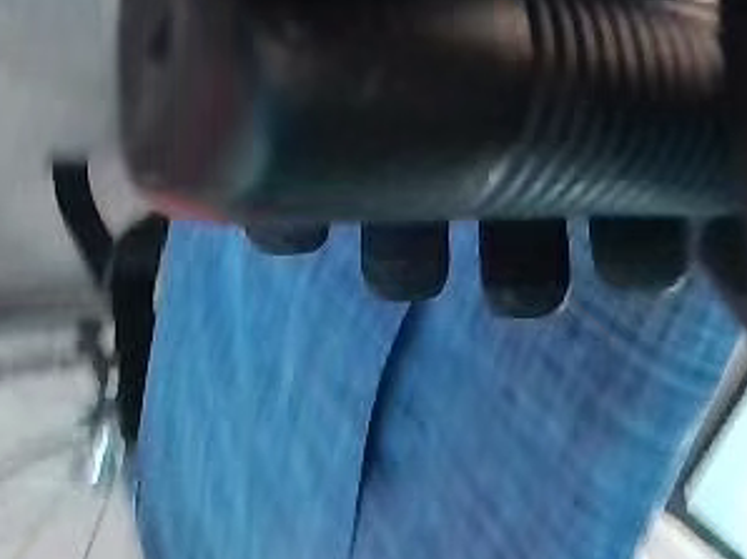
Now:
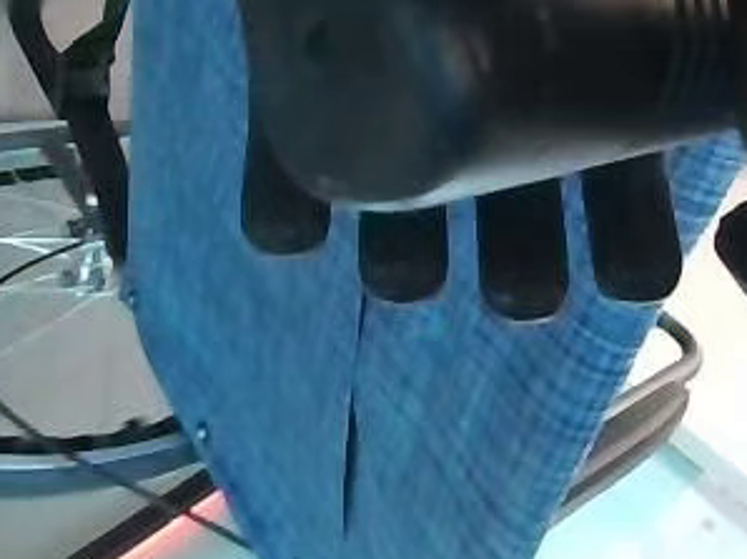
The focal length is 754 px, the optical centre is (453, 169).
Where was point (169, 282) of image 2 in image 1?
[170, 473]
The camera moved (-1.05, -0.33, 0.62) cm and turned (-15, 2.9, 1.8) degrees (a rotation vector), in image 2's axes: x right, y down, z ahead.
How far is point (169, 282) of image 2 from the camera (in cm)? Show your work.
Same point in image 1: (170, 473)
Lens distortion: small
With the camera's turn undone = (170, 473) rotated by (15, -2.9, -1.8) degrees = (153, 273)
Shift in x = 153 - 169 = -16 px
Pixels from centre = 153 - 453 = -300 px
Depth = (focal length × move right - pixels from centre × move ahead) / shift = (754 × (-1.05) - (-300) × 0.62) / (-16) = (-791.7 - (-186)) / (-16) = -605.7 / (-16) = 37.9 cm
